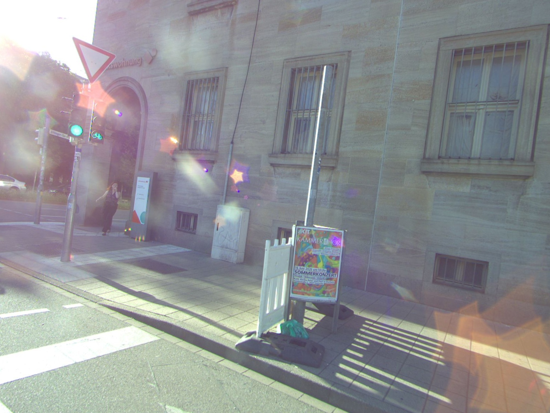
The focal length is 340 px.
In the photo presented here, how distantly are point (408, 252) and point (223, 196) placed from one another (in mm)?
4683

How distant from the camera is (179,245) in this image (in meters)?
9.43

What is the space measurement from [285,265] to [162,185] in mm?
7013

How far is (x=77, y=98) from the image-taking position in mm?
6372

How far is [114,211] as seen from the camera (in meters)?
10.4

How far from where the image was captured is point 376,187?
683cm

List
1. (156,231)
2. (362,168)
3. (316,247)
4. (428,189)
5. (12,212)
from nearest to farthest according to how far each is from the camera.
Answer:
(316,247)
(428,189)
(362,168)
(156,231)
(12,212)

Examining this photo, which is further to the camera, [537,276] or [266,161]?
[266,161]

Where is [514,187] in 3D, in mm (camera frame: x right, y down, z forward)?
(3966, -295, 5670)

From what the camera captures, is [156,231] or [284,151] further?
[156,231]

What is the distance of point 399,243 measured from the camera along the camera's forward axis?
6.54m

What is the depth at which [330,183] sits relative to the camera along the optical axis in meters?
7.24

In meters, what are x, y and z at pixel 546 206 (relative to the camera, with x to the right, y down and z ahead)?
(4.31, 0.00, 5.44)

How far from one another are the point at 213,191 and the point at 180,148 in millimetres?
1699

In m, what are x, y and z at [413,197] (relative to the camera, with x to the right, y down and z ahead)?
(2.61, -0.17, 6.46)

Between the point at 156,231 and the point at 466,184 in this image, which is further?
the point at 156,231

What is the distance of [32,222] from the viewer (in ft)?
39.7

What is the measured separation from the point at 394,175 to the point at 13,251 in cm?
809

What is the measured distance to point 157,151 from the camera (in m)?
10.2

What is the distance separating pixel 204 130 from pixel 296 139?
297 centimetres

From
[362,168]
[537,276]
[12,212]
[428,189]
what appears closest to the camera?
[537,276]

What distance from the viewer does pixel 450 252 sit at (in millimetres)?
6077

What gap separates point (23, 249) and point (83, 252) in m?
1.18
